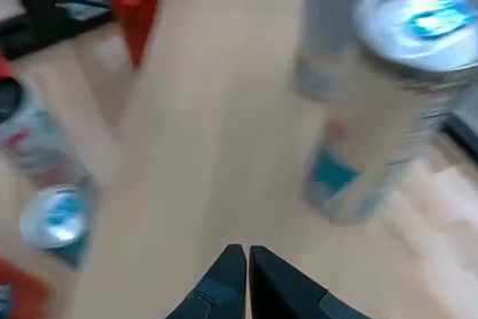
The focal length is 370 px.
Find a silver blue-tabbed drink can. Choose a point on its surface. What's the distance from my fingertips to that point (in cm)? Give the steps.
Where the fingertips would meet: at (253, 263), depth ≈ 10.9 cm
Silver blue-tabbed drink can: at (426, 49), depth ≈ 13.1 cm
Forward = object depth - fingertip depth = 13.1 - 10.9 = 2.2 cm
Right of the fingertips ≈ 6.5 cm
Down from the fingertips ≈ -7.3 cm
Total distance = √(forward² + right² + down²) = √(2.2² + 6.5² + (-7.3)²) = 10.0 cm
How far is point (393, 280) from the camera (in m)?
0.368
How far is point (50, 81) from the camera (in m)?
0.521
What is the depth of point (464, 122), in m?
0.429
